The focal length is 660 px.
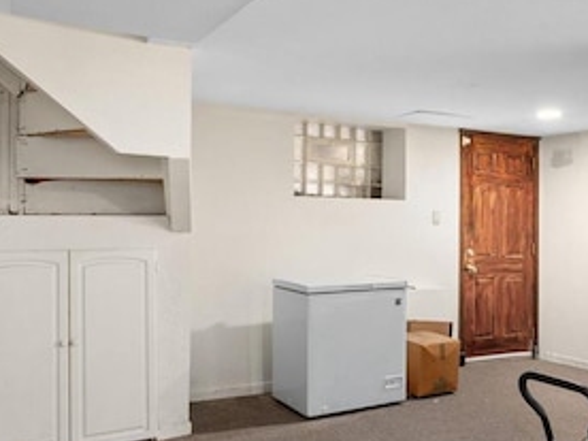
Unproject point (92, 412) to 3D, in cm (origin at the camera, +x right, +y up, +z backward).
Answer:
(-111, -107, -372)

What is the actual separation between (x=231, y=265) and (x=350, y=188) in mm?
1468

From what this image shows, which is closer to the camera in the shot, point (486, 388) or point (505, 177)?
point (486, 388)

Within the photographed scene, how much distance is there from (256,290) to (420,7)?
2946 millimetres

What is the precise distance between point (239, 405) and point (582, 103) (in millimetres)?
3276

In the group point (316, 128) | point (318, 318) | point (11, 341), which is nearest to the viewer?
point (11, 341)

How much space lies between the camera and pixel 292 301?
4.66m

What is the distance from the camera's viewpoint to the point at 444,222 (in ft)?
20.0

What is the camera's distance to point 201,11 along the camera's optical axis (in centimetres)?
297

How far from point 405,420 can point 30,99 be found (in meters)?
3.01

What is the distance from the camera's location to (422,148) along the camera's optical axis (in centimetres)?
602

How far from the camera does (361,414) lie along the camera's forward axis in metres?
4.49

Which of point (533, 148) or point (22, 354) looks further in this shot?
point (533, 148)

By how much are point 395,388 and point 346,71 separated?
7.53 feet

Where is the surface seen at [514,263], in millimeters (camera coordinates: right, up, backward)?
(2201, -427, -6435)

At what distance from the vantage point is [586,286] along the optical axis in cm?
596

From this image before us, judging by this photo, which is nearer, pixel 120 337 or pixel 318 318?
pixel 120 337

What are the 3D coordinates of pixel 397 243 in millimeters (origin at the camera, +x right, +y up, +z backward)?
(941, -215, -5898)

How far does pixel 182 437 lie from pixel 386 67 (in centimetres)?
248

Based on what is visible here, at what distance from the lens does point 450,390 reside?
5022 millimetres

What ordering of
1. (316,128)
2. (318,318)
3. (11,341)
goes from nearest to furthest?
(11,341) < (318,318) < (316,128)

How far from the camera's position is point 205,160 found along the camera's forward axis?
502 cm

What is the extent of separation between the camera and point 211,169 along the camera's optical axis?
5.05m
